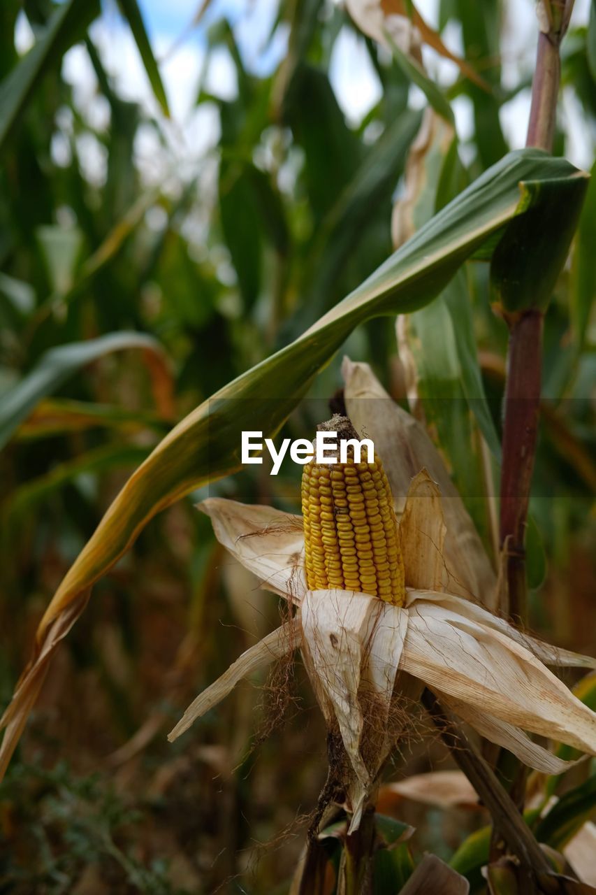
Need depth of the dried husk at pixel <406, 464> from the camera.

Approx. 53.6 cm

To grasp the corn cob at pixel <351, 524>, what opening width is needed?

Approx. 3.9 cm

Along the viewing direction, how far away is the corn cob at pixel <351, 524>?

Approx. 45.9 cm

